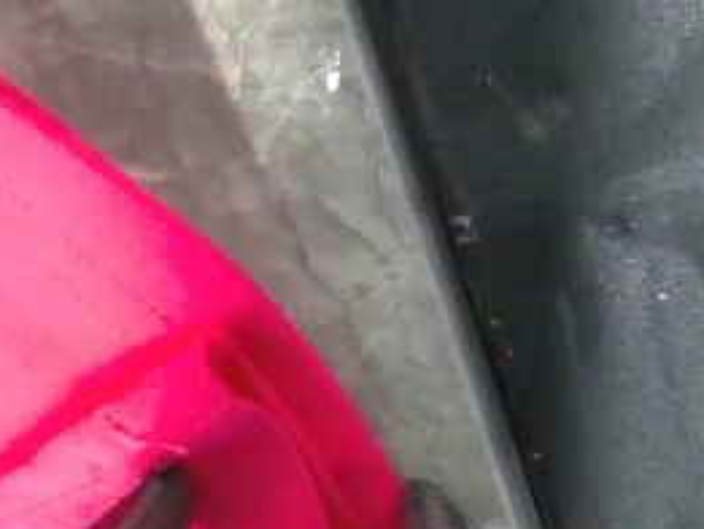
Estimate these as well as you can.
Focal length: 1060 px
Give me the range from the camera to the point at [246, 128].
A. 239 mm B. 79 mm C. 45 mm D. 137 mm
D
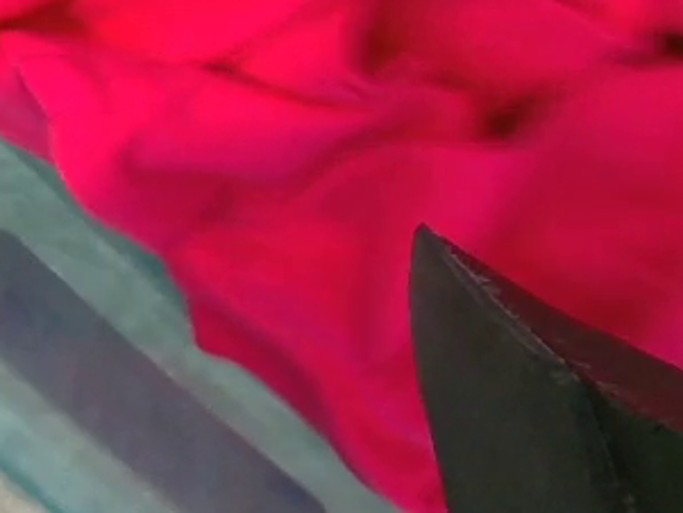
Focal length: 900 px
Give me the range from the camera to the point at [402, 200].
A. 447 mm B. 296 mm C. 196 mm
C
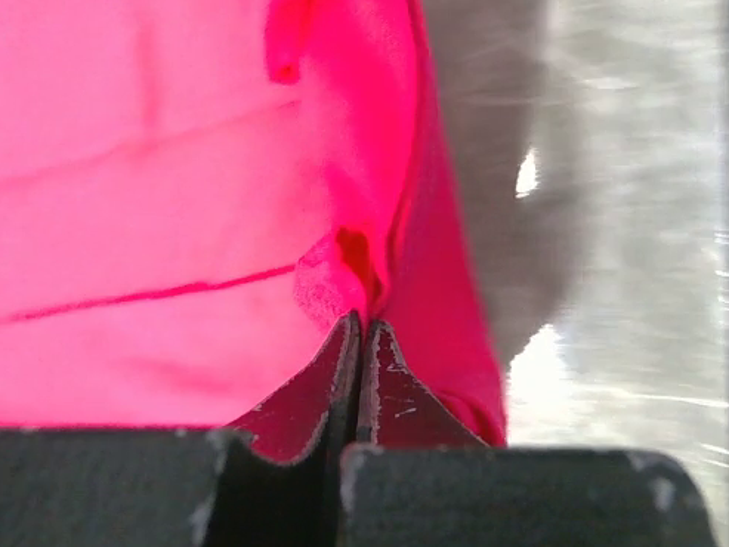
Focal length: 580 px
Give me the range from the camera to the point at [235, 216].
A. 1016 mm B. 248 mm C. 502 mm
B
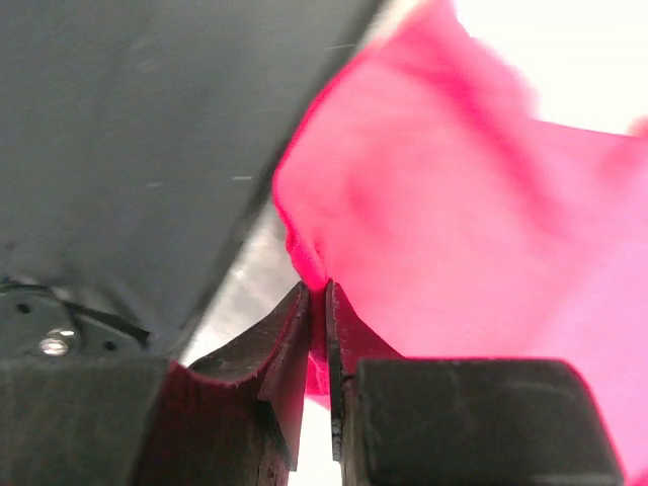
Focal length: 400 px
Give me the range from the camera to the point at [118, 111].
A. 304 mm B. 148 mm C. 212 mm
B
